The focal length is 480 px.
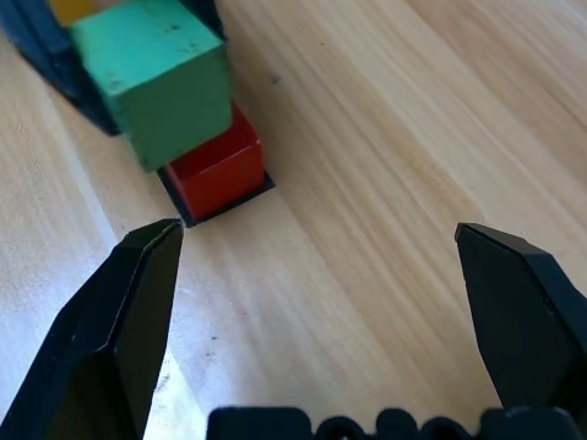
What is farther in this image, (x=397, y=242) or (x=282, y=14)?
(x=282, y=14)

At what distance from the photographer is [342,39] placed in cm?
28.8

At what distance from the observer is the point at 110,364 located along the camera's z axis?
7.9 centimetres

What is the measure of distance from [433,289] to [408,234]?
29 mm

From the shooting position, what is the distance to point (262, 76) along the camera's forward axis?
27.5cm

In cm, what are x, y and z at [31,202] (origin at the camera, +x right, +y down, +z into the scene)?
(-13.1, -0.9, 23.6)

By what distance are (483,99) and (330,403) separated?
0.184 metres

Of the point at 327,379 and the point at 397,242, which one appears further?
the point at 397,242

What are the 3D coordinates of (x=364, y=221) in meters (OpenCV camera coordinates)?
(0.035, 0.000, 0.239)

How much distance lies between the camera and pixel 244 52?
0.927ft

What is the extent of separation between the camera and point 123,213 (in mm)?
236

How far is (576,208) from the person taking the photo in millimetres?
245

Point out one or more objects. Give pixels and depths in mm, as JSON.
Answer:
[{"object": "red block", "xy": [218, 173], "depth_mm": 211}]

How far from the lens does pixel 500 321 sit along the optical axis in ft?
0.348

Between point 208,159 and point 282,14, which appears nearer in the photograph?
point 208,159

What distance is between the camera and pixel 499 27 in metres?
0.296

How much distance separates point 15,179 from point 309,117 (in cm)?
15.7

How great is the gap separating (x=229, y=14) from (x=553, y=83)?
0.195 metres
